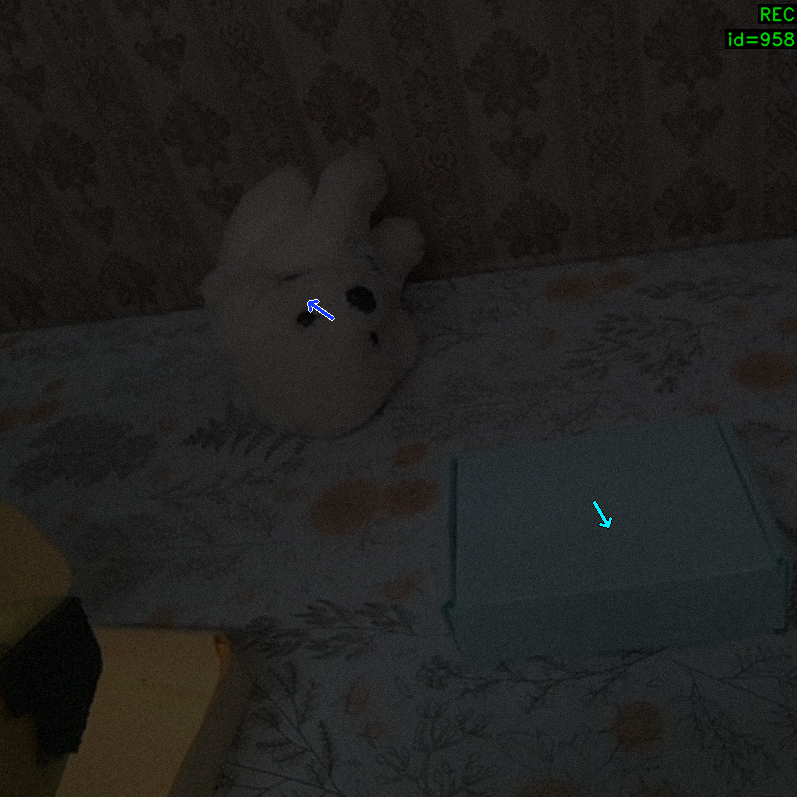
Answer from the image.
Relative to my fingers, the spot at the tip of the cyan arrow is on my right.
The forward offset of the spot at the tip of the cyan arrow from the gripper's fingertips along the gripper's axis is 205 mm.
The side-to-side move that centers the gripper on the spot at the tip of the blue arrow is 87 mm to the left.
